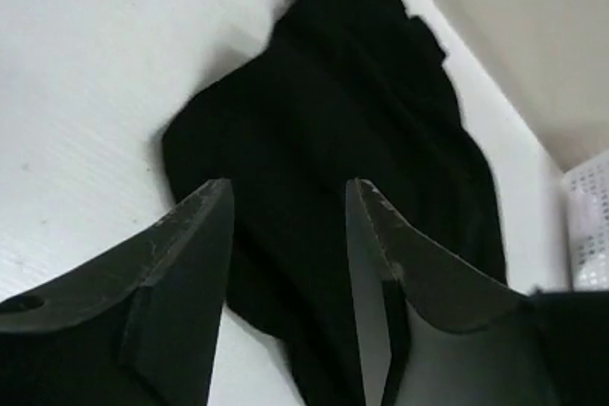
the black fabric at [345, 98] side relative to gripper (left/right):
right
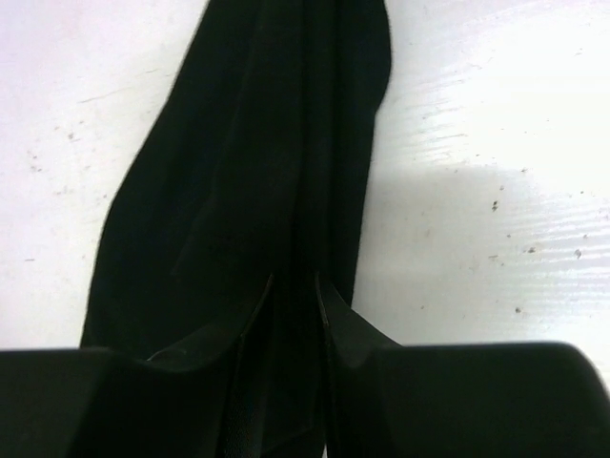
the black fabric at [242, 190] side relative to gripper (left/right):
left
